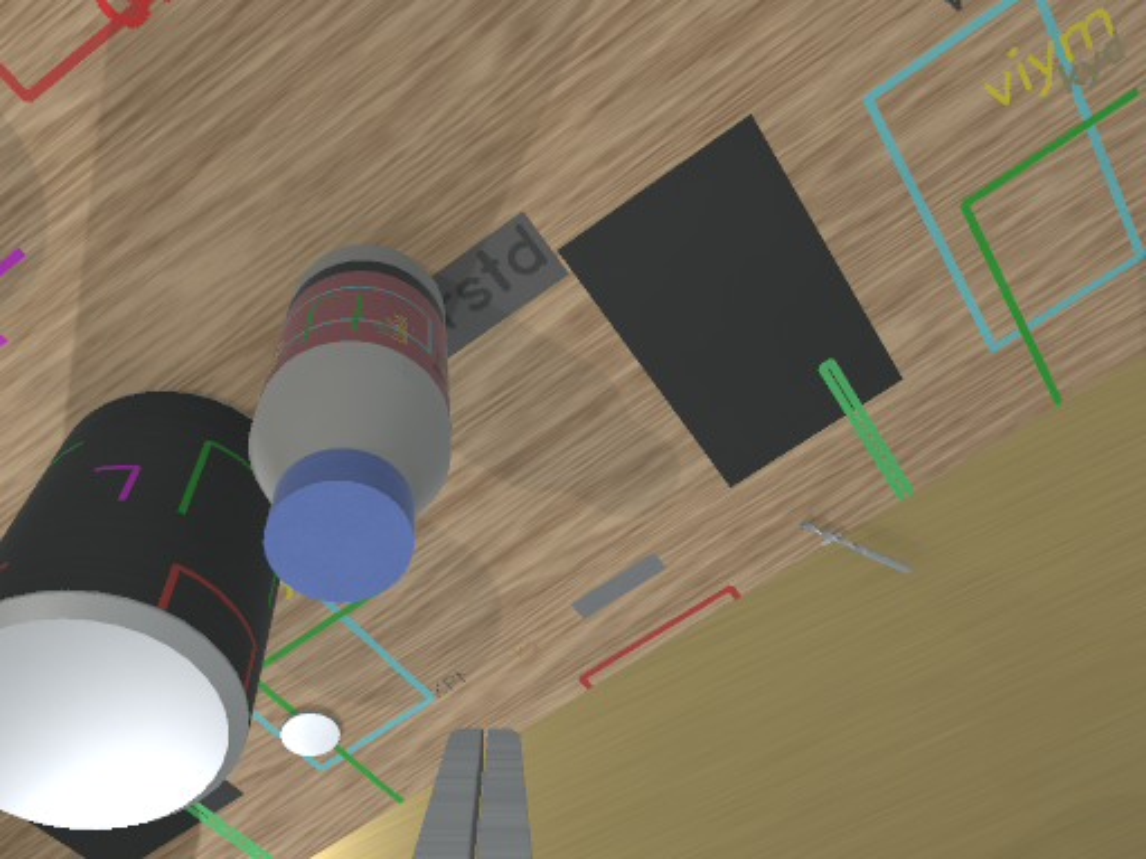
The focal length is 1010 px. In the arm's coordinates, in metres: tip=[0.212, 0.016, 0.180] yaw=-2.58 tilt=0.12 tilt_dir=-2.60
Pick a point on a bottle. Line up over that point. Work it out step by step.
Bottle: pixel (352, 423)
Where the gripper would land: (453, 281)
Gap right in the picture: about -0.024 m
Gap up in the picture: about 0.005 m (as if seen from straight overhead; perspective puts the point's pixel below the landing spot)
Picture right, in the arm's axes = (cos(yaw), sin(yaw)) = (cos(-2.58), sin(-2.58)) = (-0.846, -0.533)
Picture up, in the arm's axes = (-sin(yaw), cos(yaw)) = (0.533, -0.846)
Move = gap right * picture right + gap up * picture up = -0.024 * (-0.846, -0.533) + 0.005 * (0.533, -0.846) = (0.023, 0.009) m
New position = tip + move = (0.212, 0.016) + (0.023, 0.009) = (0.235, 0.025) m
Length of the move = sqrt(0.023^2 + 0.009^2) = 0.025 m
Lined up before moving (within 0.02 m)? 0.025 >= 0.02, so no
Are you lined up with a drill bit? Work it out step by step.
Drill bit: pixel (860, 549)
Where the gripper would land: (453, 281)
Gap right in the picture: about 0.147 m
Gap up in the picture: about -0.108 m
Picture right, in the arm's axes = (cos(yaw), sin(yaw)) = (cos(-2.58), sin(-2.58)) = (-0.846, -0.533)
Picture up, in the arm's axes = (-sin(yaw), cos(yaw)) = (0.533, -0.846)
Move = gap right * picture right + gap up * picture up = 0.147 * (-0.846, -0.533) + (-0.108) * (0.533, -0.846) = (-0.182, 0.013) m
New position = tip + move = (0.212, 0.016) + (-0.182, 0.013) = (0.030, 0.029) m
Length of the move = sqrt((-0.182)^2 + 0.013^2) = 0.182 m
Lined up (within 0.02 m)? 0.182 >= 0.02, so no
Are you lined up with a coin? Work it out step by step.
Coin: pixel (310, 732)
Where the gripper would land: (453, 281)
Gap right in the picture: about -0.062 m
Gap up in the picture: about -0.179 m
Picture right, in the arm's axes = (cos(yaw), sin(yaw)) = (cos(-2.58), sin(-2.58)) = (-0.846, -0.533)
Picture up, in the arm's axes = (-sin(yaw), cos(yaw)) = (0.533, -0.846)
Move = gap right * picture right + gap up * picture up = -0.062 * (-0.846, -0.533) + (-0.179) * (0.533, -0.846) = (-0.043, 0.184) m
New position = tip + move = (0.212, 0.016) + (-0.043, 0.184) = (0.169, 0.200) m
Length of the move = sqrt((-0.043)^2 + 0.184^2) = 0.189 m
Lined up (within 0.02 m)? 0.189 >= 0.02, so no
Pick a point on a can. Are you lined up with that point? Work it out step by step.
Can: pixel (133, 616)
Where the gripper would land: (453, 281)
Gap right in the picture: about -0.075 m
Gap up in the picture: about -0.037 m
Picture right, in the arm's axes = (cos(yaw), sin(yaw)) = (cos(-2.58), sin(-2.58)) = (-0.846, -0.533)
Picture up, in the arm's axes = (-sin(yaw), cos(yaw)) = (0.533, -0.846)
Move = gap right * picture right + gap up * picture up = -0.075 * (-0.846, -0.533) + (-0.037) * (0.533, -0.846) = (0.044, 0.071) m
New position = tip + move = (0.212, 0.016) + (0.044, 0.071) = (0.256, 0.087) m
Length of the move = sqrt(0.044^2 + 0.071^2) = 0.084 m
Lined up (within 0.02 m)? 0.084 >= 0.02, so no
